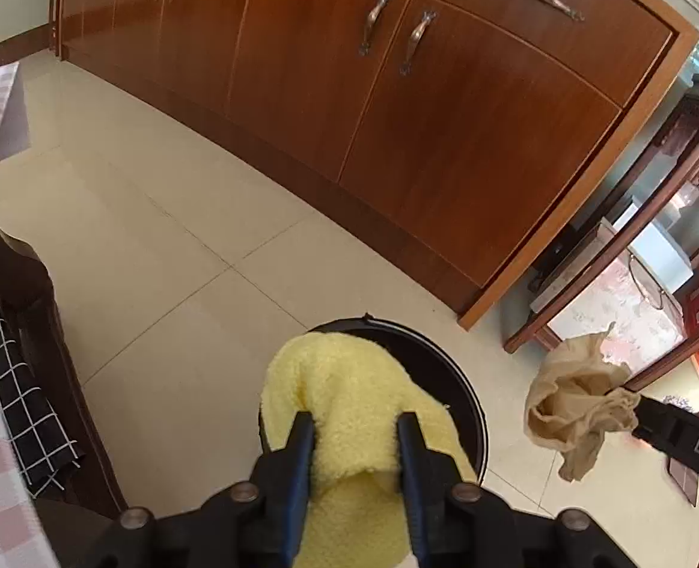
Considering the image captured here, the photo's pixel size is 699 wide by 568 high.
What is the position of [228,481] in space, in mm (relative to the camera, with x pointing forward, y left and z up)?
(452, 177, -279)

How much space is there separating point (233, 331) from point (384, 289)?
1.084 feet

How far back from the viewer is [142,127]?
3.081ft

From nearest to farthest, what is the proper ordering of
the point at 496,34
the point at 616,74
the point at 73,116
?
the point at 616,74
the point at 496,34
the point at 73,116

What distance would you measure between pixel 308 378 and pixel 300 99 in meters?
0.743

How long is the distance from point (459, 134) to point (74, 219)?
0.819 meters

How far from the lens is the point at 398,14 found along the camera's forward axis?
0.502 meters

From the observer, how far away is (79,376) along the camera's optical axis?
469 mm

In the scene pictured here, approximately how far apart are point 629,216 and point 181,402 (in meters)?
0.951

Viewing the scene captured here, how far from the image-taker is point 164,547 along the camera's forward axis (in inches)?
2.17

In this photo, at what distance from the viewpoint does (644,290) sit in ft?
1.761

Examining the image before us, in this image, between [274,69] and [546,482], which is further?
[274,69]

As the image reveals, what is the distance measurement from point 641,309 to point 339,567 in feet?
2.437

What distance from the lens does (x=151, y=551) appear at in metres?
0.051

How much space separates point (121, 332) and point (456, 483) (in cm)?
63.1

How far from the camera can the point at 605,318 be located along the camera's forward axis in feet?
2.017

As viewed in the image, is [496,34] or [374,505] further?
[496,34]

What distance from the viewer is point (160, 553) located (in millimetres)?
54

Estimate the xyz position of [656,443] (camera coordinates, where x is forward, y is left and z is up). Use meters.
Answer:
(0.113, -0.142, -0.068)

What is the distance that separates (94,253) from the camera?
2.044 feet

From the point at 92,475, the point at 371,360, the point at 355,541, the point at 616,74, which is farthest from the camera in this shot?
the point at 616,74

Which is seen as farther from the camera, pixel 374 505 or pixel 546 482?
pixel 546 482

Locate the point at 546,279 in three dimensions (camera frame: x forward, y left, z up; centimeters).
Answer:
(85.9, -50.9, 2.4)
